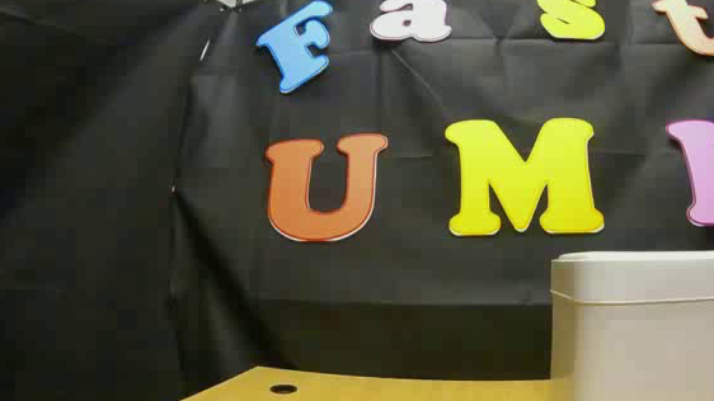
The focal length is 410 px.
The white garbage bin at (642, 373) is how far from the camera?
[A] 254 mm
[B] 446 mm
A
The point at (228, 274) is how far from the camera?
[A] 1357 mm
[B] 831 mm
B
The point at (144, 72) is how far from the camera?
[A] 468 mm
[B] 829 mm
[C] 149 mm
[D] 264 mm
B
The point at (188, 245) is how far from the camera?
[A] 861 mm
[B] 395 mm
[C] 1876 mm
A
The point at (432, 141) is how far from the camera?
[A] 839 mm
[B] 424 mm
A
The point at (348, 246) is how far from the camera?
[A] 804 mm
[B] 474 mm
A
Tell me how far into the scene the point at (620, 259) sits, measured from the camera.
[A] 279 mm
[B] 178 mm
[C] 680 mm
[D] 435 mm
A
